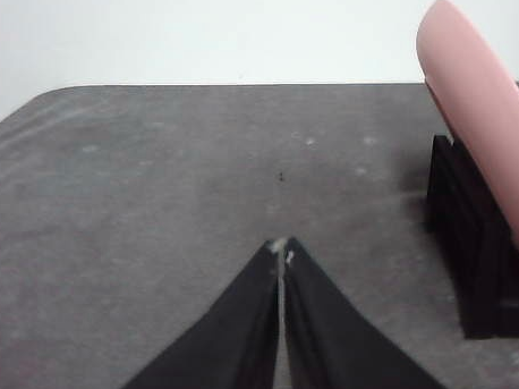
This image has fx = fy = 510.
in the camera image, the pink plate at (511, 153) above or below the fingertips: above
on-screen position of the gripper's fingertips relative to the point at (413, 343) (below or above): above
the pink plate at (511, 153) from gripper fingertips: 15.3 cm
